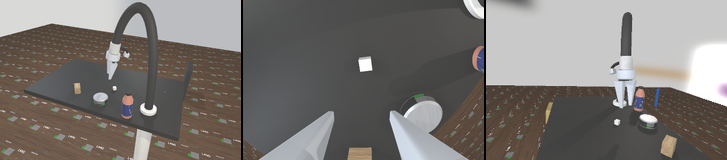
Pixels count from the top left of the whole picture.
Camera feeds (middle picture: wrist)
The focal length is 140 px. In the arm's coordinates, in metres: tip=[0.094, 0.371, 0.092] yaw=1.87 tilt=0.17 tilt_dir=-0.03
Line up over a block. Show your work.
Block: pixel (365, 63)
Going straight down, the gripper lands at: (364, 83)
Error right in the image ≈ 0.002 m
Error up in the image ≈ 0.040 m
Image right, in the arm's axes = (cos(yaw), sin(yaw)) = (cos(1.87), sin(1.87)) = (-0.295, 0.956)
Image up, in the arm's axes = (-sin(yaw), cos(yaw)) = (-0.956, -0.295)
Move = error right × image right + error up × image up = 0.002 × (-0.295, 0.956) + 0.040 × (-0.956, -0.295) = (-0.039, -0.010) m
New position = tip + move = (0.094, 0.371) + (-0.039, -0.010) = (0.055, 0.361) m
Distance to move = √((-0.039)² + (-0.010)²) = 0.040 m
Lined up before moving (within 0.02 m)? 0.040 ≥ 0.02, so no
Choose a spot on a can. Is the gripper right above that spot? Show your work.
Can: pixel (422, 111)
Going straight down, the gripper lands at: (364, 83)
Error right in the image ≈ 0.107 m
Error up in the image ≈ -0.040 m
Image right, in the arm's axes = (cos(yaw), sin(yaw)) = (cos(1.87), sin(1.87)) = (-0.295, 0.956)
Image up, in the arm's axes = (-sin(yaw), cos(yaw)) = (-0.956, -0.295)
Move = error right × image right + error up × image up = 0.107 × (-0.295, 0.956) + (-0.040) × (-0.956, -0.295) = (0.007, 0.114) m
New position = tip + move = (0.094, 0.371) + (0.007, 0.114) = (0.101, 0.485) m
Distance to move = √(0.007² + 0.114²) = 0.114 m
Lined up (within 0.02 m)? 0.114 ≥ 0.02, so no
